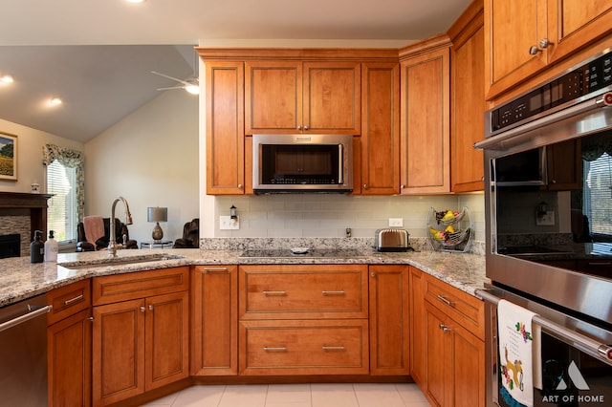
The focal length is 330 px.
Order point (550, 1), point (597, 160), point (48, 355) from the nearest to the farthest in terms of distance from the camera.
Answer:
point (597, 160), point (550, 1), point (48, 355)

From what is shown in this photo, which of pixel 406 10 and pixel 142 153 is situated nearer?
pixel 406 10

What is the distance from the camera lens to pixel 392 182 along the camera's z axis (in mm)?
2658

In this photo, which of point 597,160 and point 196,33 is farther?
point 196,33

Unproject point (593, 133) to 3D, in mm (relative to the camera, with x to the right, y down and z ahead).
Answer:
(768, -188, 876)

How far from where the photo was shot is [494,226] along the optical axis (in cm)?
134

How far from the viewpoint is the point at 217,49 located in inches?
102

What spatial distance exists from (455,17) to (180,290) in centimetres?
292

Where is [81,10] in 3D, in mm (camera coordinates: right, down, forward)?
(-1651, -1419, 2416)

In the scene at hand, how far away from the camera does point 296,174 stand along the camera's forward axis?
2.56 meters

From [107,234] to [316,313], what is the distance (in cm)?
607

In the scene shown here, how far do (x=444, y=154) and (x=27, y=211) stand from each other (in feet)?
21.9

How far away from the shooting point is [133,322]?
204 cm

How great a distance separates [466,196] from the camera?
9.04 feet

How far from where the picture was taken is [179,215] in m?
7.16

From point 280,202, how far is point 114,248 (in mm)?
1321

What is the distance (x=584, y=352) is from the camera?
2.96 ft

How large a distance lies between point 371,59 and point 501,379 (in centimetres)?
230

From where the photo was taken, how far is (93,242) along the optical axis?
638 cm

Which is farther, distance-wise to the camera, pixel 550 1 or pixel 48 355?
pixel 48 355

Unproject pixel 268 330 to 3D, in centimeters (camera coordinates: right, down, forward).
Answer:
(-27, 89, 230)

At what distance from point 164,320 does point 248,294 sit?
560 millimetres

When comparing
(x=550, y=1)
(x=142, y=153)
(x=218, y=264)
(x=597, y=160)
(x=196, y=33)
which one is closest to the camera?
(x=597, y=160)
